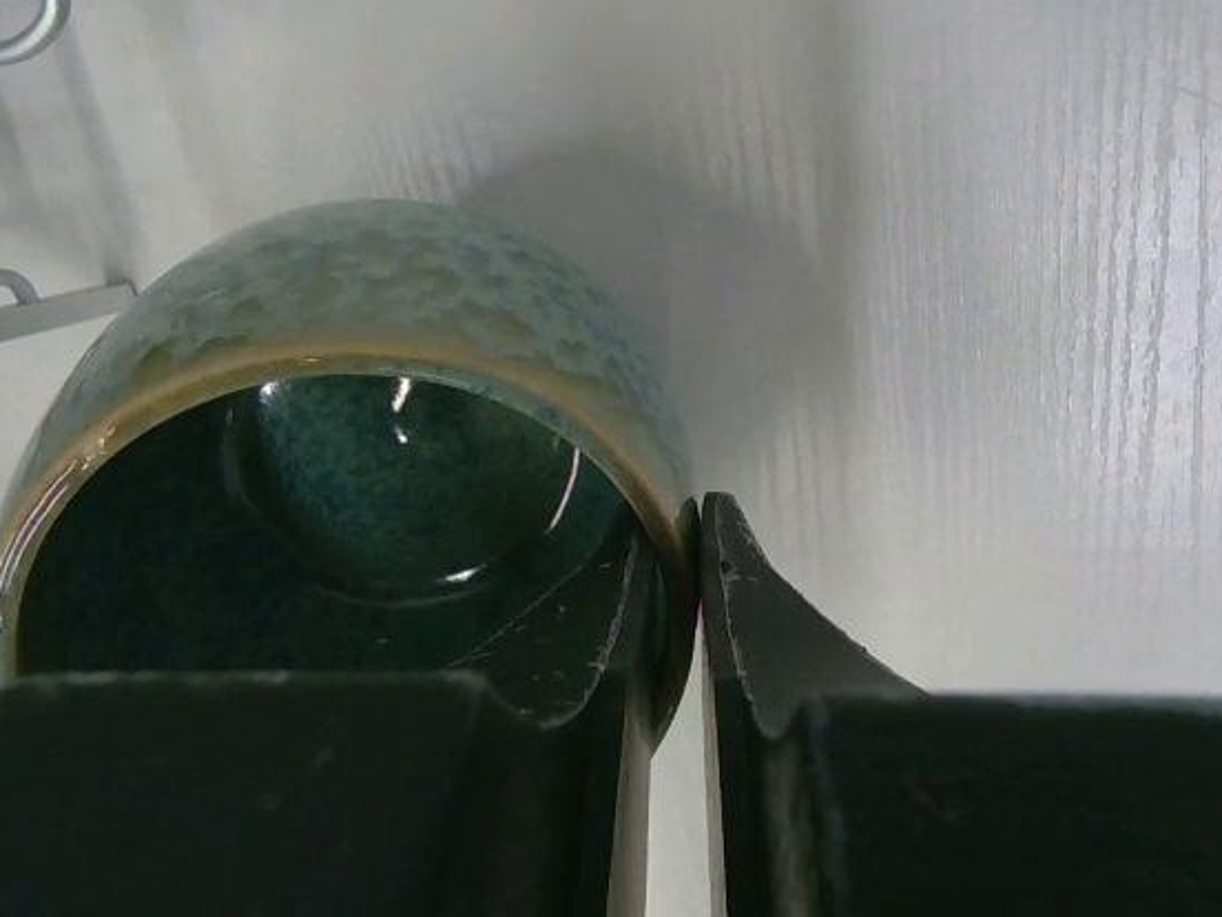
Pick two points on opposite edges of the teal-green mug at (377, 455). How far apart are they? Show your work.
Physical span ≈ 8.3 cm
Edge pixels: (40, 427), (689, 481)
Span in the image = √((689 − 40)² + (481 − 427)²) = 651 px
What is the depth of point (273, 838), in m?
0.030
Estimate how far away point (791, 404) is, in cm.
18.6
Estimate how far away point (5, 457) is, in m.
0.255
